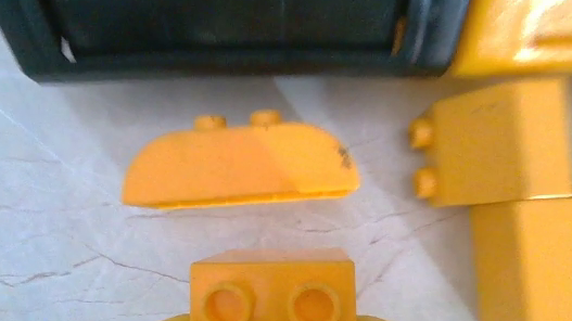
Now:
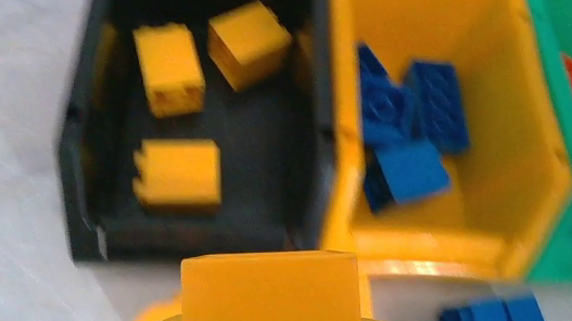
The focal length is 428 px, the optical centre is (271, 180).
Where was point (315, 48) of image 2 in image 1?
out of view
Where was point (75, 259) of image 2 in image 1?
[25, 68]
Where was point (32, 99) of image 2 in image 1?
out of view
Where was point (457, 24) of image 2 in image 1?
out of view
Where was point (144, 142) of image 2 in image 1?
out of view
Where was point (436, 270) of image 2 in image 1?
out of view
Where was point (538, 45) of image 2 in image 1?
out of view
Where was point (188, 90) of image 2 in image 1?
out of view
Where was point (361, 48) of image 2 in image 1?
out of view
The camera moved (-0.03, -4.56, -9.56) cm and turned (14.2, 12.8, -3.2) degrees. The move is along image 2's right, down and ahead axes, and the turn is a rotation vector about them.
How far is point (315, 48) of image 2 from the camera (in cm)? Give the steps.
Same point in image 1: out of view, so can't triangulate
Estimated depth ≈ 21.2 cm
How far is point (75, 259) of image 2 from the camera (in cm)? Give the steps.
Same point in image 1: (25, 68)
Lens distortion: small
With the camera's turn undone = (25, 68) rotated by (-14.2, -12.8, 3.2) degrees = (-104, 149)
Shift in x = -104 − 75 = -179 px
Pixels from centre = -104 − 271 = -375 px
Depth = (focal length × move right − pixels from centre × move ahead) / shift = (428 × (-0.03) − (-375) × (-9.56)) / (-179) = (-12.84 − 3585) / (-179) = -3597.84 / (-179) = 20.1 cm
